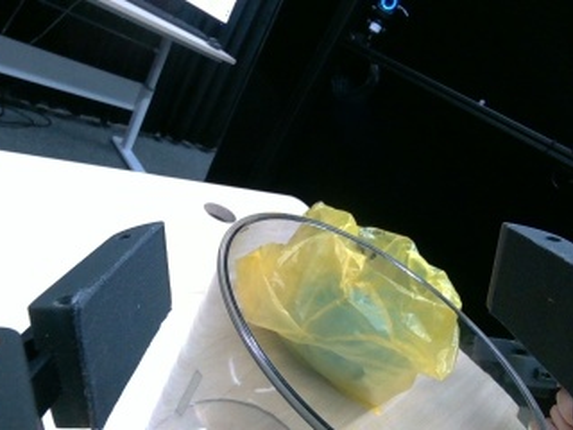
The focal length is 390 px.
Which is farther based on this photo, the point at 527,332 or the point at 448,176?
the point at 448,176

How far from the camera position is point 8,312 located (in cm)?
27.6

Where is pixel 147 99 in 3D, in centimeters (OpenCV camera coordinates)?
(-74.2, -61.8, 209.2)

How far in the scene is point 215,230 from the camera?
525 millimetres

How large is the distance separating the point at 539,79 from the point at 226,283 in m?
1.46

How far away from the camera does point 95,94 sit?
193.7cm

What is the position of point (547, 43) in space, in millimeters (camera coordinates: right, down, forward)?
(841, -552, 1226)

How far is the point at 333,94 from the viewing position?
5.702ft

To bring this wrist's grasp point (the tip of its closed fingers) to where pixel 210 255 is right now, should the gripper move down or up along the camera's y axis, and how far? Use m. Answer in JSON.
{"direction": "down", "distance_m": 0.040}

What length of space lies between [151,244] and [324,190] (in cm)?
167.0

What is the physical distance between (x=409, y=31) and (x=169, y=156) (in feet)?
5.25

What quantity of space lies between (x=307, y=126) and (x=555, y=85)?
976 millimetres

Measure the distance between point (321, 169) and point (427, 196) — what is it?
0.51 metres

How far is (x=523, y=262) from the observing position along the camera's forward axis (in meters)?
0.09

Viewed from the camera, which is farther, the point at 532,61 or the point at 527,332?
the point at 532,61

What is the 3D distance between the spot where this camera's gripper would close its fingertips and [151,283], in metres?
0.05

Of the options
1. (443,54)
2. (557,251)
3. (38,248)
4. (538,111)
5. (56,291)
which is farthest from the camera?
(443,54)

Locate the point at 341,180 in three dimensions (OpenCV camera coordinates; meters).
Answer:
(0.237, -0.151, 1.686)

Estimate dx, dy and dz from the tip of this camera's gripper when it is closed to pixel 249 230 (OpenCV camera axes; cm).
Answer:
(-3.1, 0.0, 8.5)

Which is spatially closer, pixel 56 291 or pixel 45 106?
pixel 56 291

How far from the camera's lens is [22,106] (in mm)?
2106

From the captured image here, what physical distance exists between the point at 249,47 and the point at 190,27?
0.62m

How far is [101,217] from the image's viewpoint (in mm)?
424

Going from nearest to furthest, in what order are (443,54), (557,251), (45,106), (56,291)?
(56,291) → (557,251) → (443,54) → (45,106)

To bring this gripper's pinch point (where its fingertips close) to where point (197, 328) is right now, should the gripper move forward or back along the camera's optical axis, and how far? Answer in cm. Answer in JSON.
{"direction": "forward", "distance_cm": 3.9}

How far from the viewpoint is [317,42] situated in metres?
1.68

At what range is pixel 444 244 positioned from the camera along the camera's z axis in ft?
4.52
